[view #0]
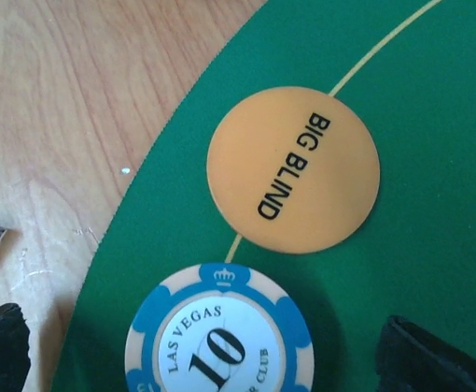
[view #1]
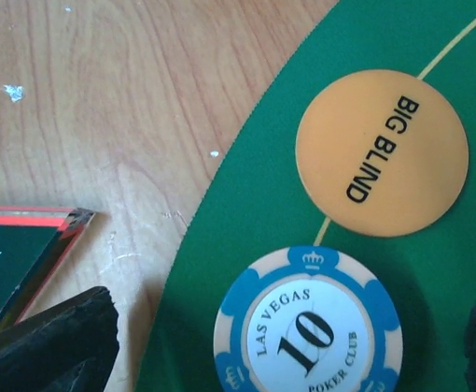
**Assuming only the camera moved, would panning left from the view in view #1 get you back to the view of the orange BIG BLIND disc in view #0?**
No.

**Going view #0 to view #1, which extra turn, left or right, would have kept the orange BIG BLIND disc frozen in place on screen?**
Right.

